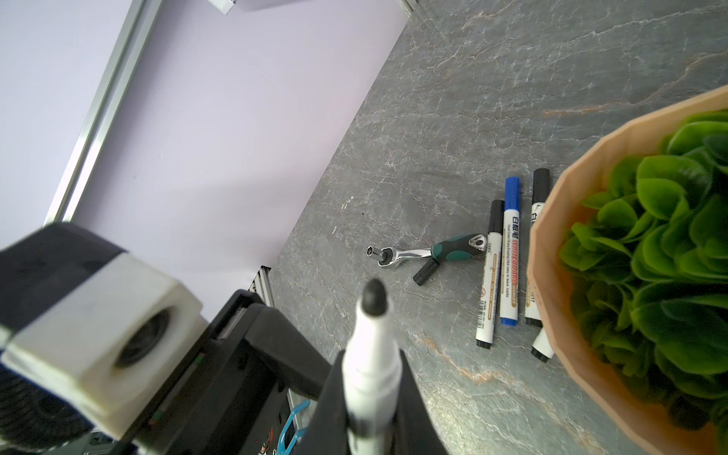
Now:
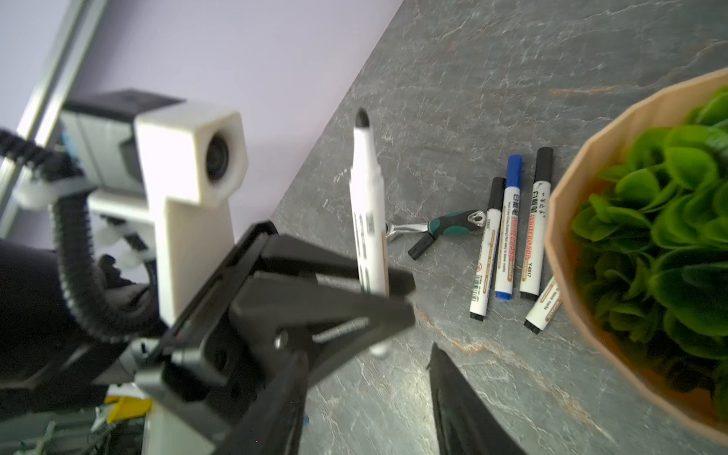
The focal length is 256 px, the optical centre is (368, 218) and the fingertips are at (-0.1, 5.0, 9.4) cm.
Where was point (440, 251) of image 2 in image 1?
[445, 276]
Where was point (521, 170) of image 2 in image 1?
[519, 192]
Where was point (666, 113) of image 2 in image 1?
[638, 142]
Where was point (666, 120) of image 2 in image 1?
[640, 147]
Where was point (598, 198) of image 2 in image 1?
[582, 227]
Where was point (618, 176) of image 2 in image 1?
[601, 203]
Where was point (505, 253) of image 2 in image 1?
[507, 277]
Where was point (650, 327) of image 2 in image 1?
[643, 361]
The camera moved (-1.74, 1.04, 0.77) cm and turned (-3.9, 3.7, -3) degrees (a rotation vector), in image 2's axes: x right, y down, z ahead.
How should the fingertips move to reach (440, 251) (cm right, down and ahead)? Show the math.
Same point in image 1: (445, 276)
Lens distortion: small
Corrected for the turn = (445, 276) rotated by (3.9, -3.7, 3) degrees = (424, 261)
Parallax in x = 424 - 440 = -16 px
Pixels from centre = 424 - 368 = 56 px
Depth = (focal length · move right - pixels from centre · move ahead) / parallax = (256 · (-1.74) - 56 · 0.77) / (-16) = (-445.44 - 43.12) / (-16) = -488.56 / (-16) = 30.5 cm
Right of the camera ≈ 8.6 cm
Down from the camera ≈ 3.6 cm
Offset = (right, down, depth) - fingertips = (8.6, 3.6, 30.5) - (-0.1, 5.0, 9.4) = (8.7, -1.4, 21.1) cm
Would closing now pinch that exact spot? no
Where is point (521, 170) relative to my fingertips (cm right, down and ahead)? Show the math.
Same point in image 1: (519, 192)
Lens distortion: small
Corrected for the turn = (519, 192) rotated by (3.9, -3.7, 3) degrees = (500, 183)
Parallax in x = 500 - 521 = -21 px
Pixels from centre = 500 - 368 = 132 px
Depth = (focal length · move right - pixels from centre · move ahead) / parallax = (256 · (-1.74) - 132 · 0.77) / (-21) = (-445.44 - 101.64) / (-21) = -547.08 / (-21) = 26.1 cm
Right of the camera ≈ 15.6 cm
Down from the camera ≈ -4.6 cm
Offset = (right, down, depth) - fingertips = (15.6, -4.6, 26.1) - (-0.1, 5.0, 9.4) = (15.7, -9.6, 16.7) cm
Would closing now pinch that exact spot? no
